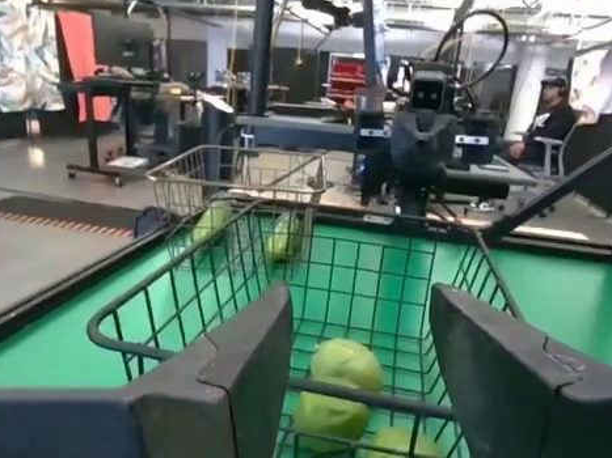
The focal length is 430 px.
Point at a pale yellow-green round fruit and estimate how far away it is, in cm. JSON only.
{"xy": [342, 360], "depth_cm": 31.7}
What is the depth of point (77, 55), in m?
4.256
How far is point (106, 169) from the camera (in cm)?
401.0
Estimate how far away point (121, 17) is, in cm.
407.0
